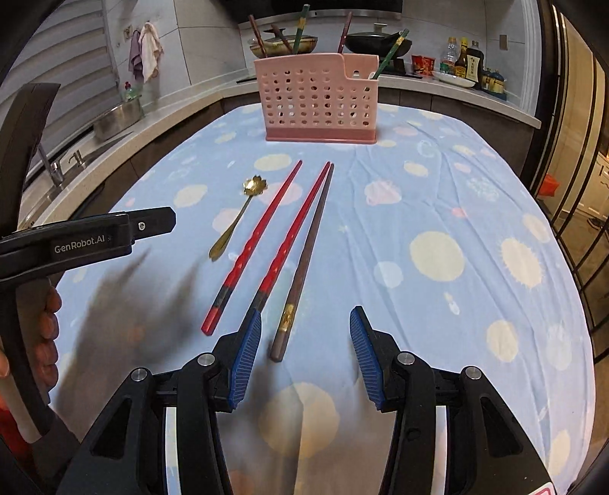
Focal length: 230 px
[request] is point (459, 389) nearer to camera compared to point (285, 310)
[reply] yes
[request] From the camera's point of view, is point (375, 242) more than 40 cm away?
[reply] no
[request] As seen in the photo, which lies farther from the camera: point (481, 344) or point (369, 124)?
[reply] point (369, 124)
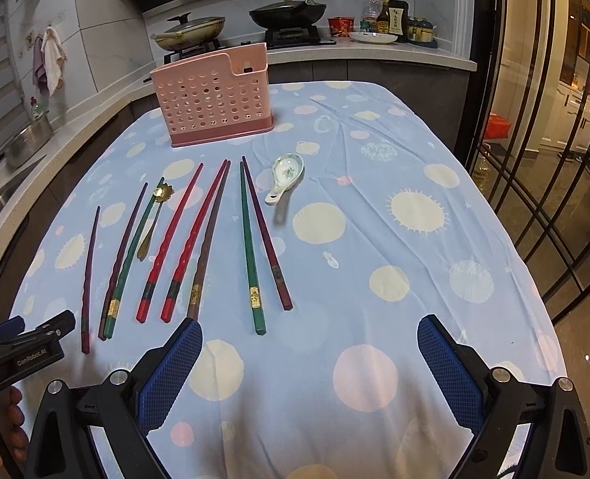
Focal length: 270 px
[request] is point (401, 231) nearer to camera compared to point (443, 288)
[reply] no
[request] From the camera's point of view, is point (91, 150) more than 100 cm away?
[reply] no
[request] As seen in the photo, which lies farther from the camera: point (351, 216) or point (368, 149)?
[reply] point (368, 149)
